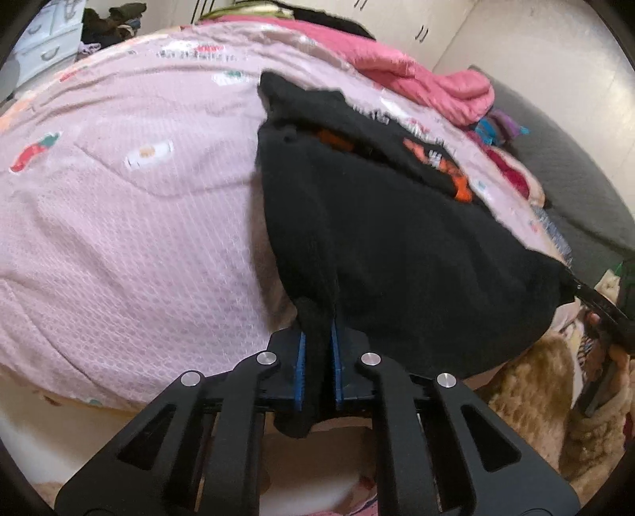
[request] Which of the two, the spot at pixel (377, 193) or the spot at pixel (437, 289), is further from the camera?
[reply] The spot at pixel (377, 193) lies farther out.
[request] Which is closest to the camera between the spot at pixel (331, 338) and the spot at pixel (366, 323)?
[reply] The spot at pixel (331, 338) is nearer the lens.
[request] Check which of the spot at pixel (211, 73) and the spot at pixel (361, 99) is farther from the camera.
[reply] The more distant is the spot at pixel (361, 99).
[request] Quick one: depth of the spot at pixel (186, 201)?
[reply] Roughly 130 mm.
